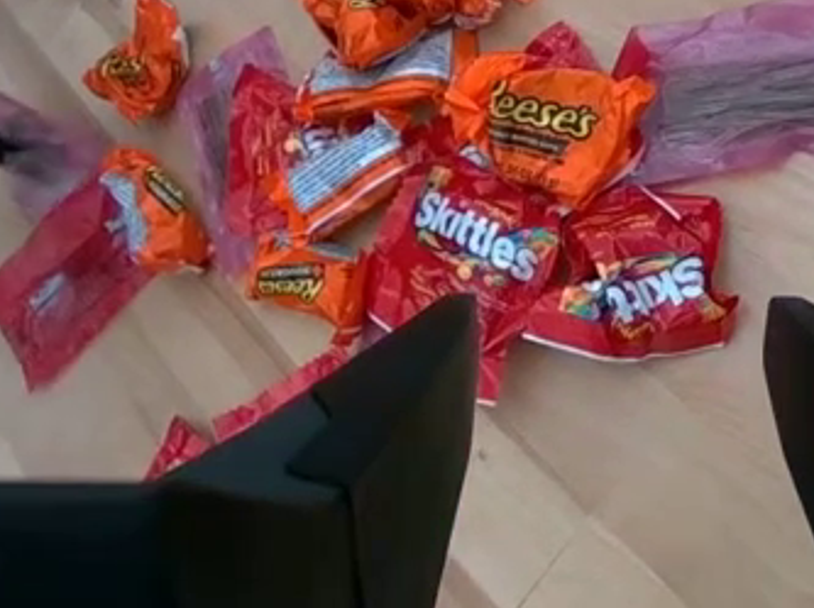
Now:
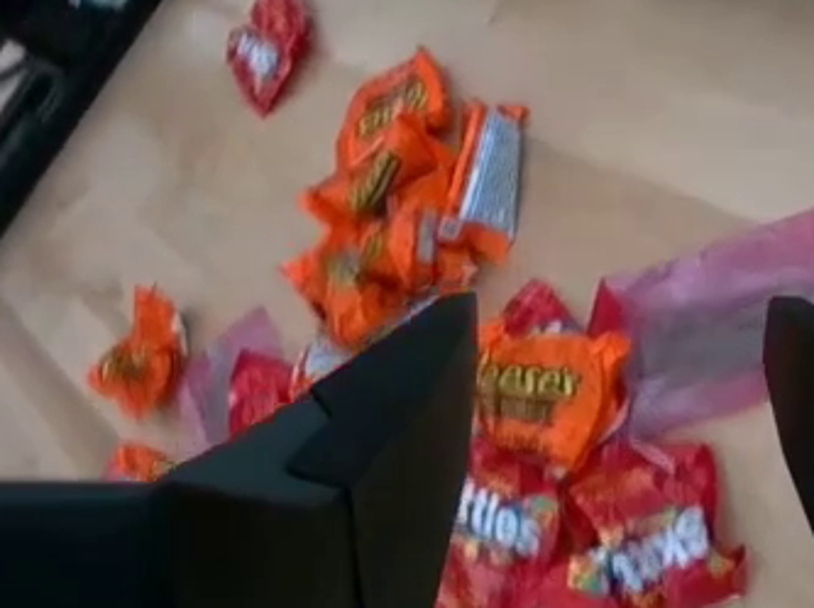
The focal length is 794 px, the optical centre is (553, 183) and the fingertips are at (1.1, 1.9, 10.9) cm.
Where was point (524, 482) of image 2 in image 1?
[526, 215]
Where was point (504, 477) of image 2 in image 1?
[506, 208]
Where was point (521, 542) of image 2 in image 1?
[517, 268]
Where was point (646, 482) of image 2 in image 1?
[650, 227]
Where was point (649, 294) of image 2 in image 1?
[680, 48]
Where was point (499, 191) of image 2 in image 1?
out of view
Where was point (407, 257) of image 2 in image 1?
out of view
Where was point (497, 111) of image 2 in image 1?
out of view
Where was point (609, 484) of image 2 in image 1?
[613, 224]
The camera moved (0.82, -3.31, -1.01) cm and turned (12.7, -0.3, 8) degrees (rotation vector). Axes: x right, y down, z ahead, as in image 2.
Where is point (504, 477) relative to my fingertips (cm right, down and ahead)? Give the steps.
Match in image 1: (506, 208)
Lens distortion: small
Corrected for the turn = (506, 208) rotated by (-12.7, 0.3, -8) degrees = (525, 394)
Shift in y = 394 - 477 = -83 px
Pixels from centre = 394 - 183 = 211 px
Depth = (focal length · move down - pixels from centre · move ahead) / shift = (794 · (-3.31) - 211 · (-1.01)) / (-83) = (-2628.14 - (-213.11)) / (-83) = -2415.03 / (-83) = 29.1 cm
Right of the camera = (x - centre x) · depth / focal length = (504 - 553) · 29.1 / 794 = -1.8 cm
Down from the camera = (y - centre y) · depth / focal length = (477 - 183) · 29.1 / 794 = 10.8 cm
Offset = (right, down, depth) - fingertips = (-1.8, 10.8, 29.1) - (1.1, 1.9, 10.9) = (-2.9, 8.9, 18.2) cm
Between the fingers? no
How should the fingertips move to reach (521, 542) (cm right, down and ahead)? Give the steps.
Match in image 1: (517, 268)
Lens distortion: small
Corrected for the turn = (517, 268) rotated by (-12.7, 0.3, -8) degrees = (545, 457)
Shift in y = 457 - 542 = -85 px
Pixels from centre = 457 - 183 = 274 px
Depth = (focal length · move down - pixels from centre · move ahead) / shift = (794 · (-3.31) - 274 · (-1.01)) / (-85) = (-2628.14 - (-276.74)) / (-85) = -2351.4 / (-85) = 27.7 cm
Right of the camera = (x - centre x) · depth / focal length = (521 - 553) · 27.7 / 794 = -1.1 cm
Down from the camera = (y - centre y) · depth / focal length = (542 - 183) · 27.7 / 794 = 12.5 cm
Offset = (right, down, depth) - fingertips = (-1.1, 12.5, 27.7) - (1.1, 1.9, 10.9) = (-2.2, 10.6, 16.8) cm
Between the fingers? no
